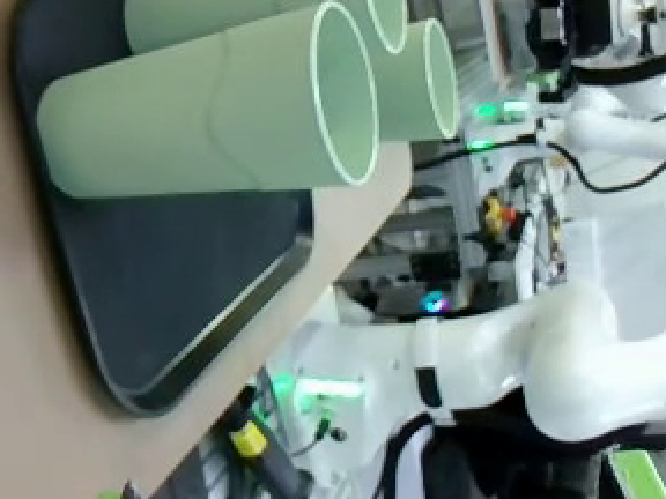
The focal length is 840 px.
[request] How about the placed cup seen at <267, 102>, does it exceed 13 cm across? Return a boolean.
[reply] false
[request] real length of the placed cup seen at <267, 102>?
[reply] 17.2 cm
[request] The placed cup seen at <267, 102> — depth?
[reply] 35.4 cm
